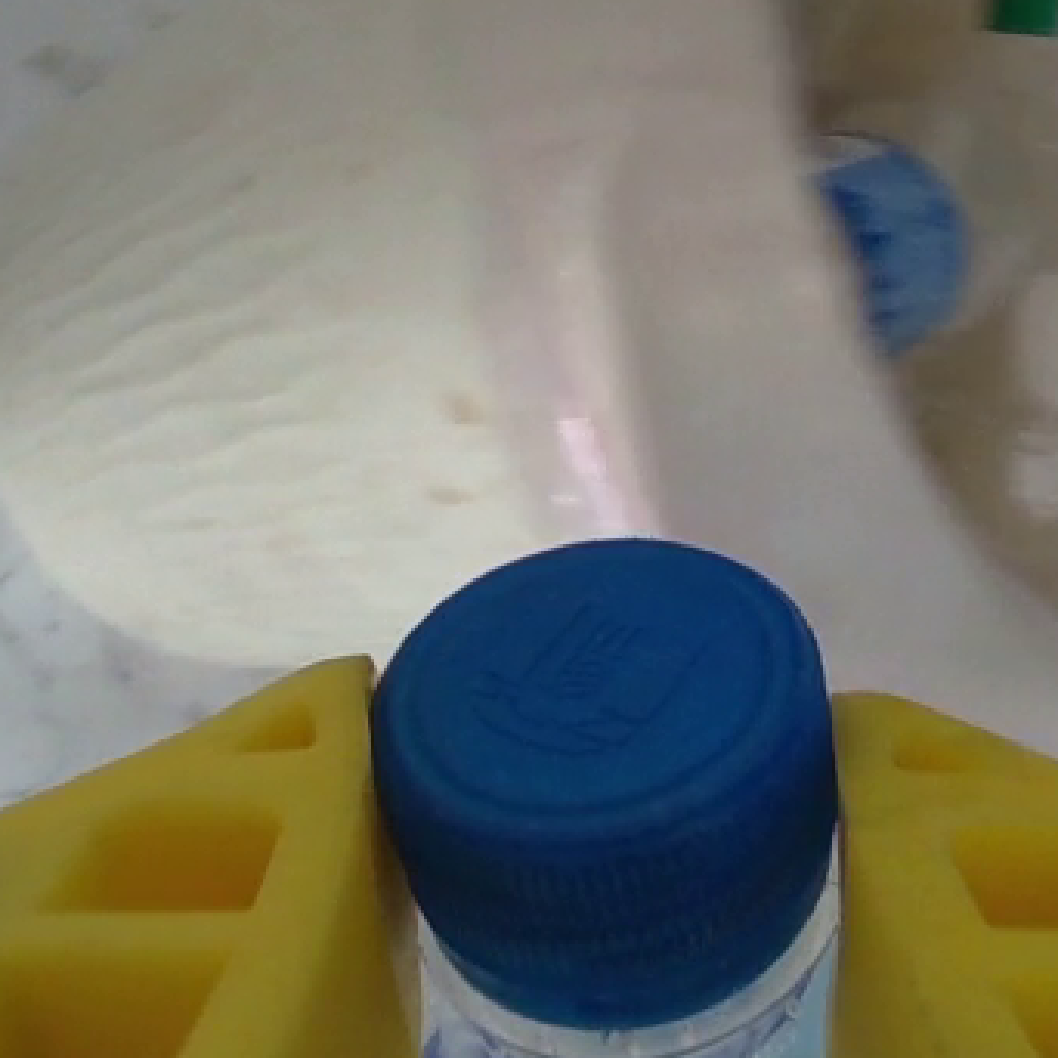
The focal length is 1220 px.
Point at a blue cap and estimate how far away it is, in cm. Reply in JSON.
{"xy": [604, 753], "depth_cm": 7.6}
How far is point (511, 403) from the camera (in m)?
0.218
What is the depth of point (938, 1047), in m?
0.052
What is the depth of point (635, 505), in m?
0.210
